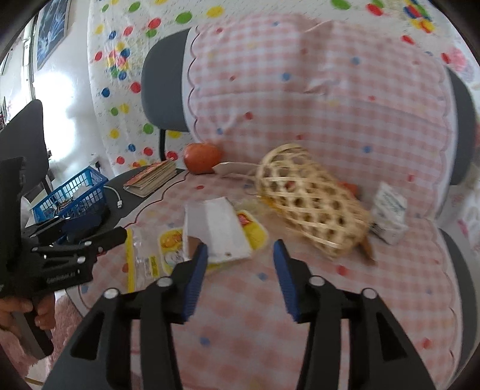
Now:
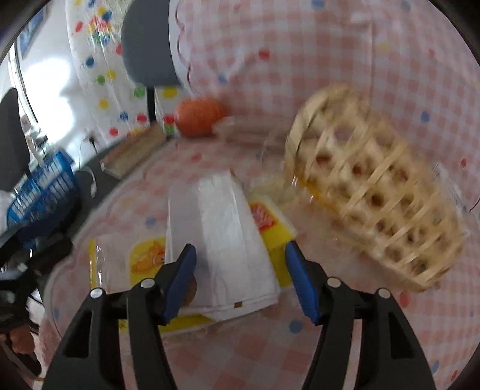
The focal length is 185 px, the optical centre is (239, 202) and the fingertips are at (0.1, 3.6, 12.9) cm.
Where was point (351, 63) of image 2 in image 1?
[308, 119]
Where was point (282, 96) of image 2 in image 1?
[260, 145]
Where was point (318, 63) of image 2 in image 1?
[285, 121]
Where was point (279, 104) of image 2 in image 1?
[258, 152]
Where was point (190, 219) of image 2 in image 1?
[201, 226]
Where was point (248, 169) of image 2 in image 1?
[236, 195]
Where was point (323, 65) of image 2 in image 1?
[288, 123]
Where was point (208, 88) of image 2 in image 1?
[209, 136]
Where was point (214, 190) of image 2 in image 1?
[216, 209]
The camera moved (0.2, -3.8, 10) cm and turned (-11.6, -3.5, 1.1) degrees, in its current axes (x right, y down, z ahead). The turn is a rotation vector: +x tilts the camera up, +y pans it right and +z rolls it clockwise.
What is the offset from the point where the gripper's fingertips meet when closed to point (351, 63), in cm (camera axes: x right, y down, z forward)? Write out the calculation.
Match in image 1: (308, 119)
Lens distortion: too large to triangulate
Estimated depth ≈ 13.5 cm
Right of the camera ≈ 12.6 cm
Down from the camera ≈ -15.8 cm
From the fingertips = (right, down, depth) - fingertips = (12.6, -15.8, 13.5) - (0.1, 3.6, 12.9) = (12.5, -19.4, 0.6) cm
If I closed now, would that point be between the fingertips? no
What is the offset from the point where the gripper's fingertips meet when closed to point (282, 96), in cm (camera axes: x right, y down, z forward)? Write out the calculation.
Match in image 1: (260, 145)
Lens distortion: too large to triangulate
Estimated depth ≈ 20.0 cm
Right of the camera ≈ 5.4 cm
Down from the camera ≈ -13.3 cm
From the fingertips = (right, down, depth) - fingertips = (5.4, -13.3, 20.0) - (0.1, 3.6, 12.9) = (5.3, -16.9, 7.1) cm
If I closed now, would that point be between the fingertips? no
